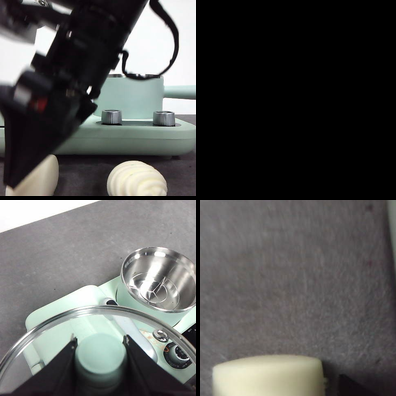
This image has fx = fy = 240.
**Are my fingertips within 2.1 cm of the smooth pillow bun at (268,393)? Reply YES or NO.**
YES.

